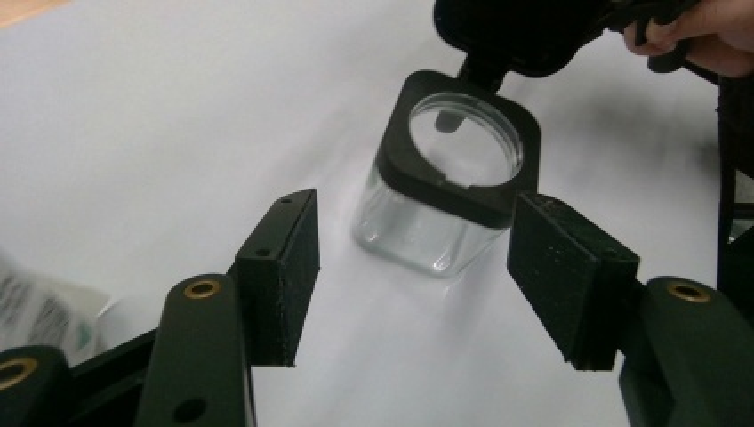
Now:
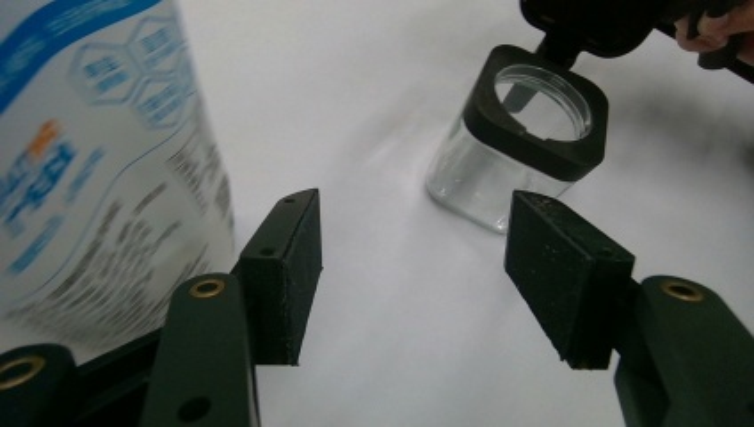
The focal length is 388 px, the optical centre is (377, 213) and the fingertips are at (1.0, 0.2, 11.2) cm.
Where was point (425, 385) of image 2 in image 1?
out of view
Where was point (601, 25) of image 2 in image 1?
[526, 43]
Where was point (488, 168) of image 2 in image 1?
[414, 214]
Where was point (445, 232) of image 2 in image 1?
[378, 278]
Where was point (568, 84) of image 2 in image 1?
[496, 110]
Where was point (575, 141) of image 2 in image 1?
[504, 183]
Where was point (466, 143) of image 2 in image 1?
[385, 192]
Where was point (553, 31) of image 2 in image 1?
[475, 51]
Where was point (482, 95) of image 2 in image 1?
[393, 140]
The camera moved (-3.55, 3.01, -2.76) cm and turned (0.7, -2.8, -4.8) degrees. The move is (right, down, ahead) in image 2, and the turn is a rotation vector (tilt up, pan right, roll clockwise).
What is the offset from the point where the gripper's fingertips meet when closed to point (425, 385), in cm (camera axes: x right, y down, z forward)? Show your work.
Match in image 1: out of view, so can't triangulate
Depth ≈ 19.6 cm
Right of the camera = (x - centre x) · depth / focal length = (425 - 377) · 19.6 / 388 = 2.4 cm
Down from the camera = (y - centre y) · depth / focal length = (385 - 213) · 19.6 / 388 = 8.7 cm
Offset = (right, down, depth) - fingertips = (2.4, 8.7, 19.6) - (1.0, 0.2, 11.2) = (1.4, 8.5, 8.4) cm
If I closed now, would that point be between the fingertips? no
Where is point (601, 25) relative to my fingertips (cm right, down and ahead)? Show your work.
Match in image 1: (526, 43)
Lens distortion: small
Without the rotation = (526, 43) rotated by (-0.7, 2.8, 4.8) degrees = (561, 59)
Parallax in x = 561 - 601 = -40 px
Pixels from centre = 561 - 377 = 184 px
Depth = (focal length · move right - pixels from centre · move ahead) / parallax = (388 · (-3.55) - 184 · (-2.76)) / (-40) = (-1377.4 - (-507.84)) / (-40) = -869.56 / (-40) = 21.7 cm
Right of the camera ≈ 12.7 cm
Down from the camera ≈ -10.7 cm
Offset = (right, down, depth) - fingertips = (12.7, -10.7, 21.7) - (1.0, 0.2, 11.2) = (11.7, -10.9, 10.5) cm
If I closed now, would that point be between the fingertips? no
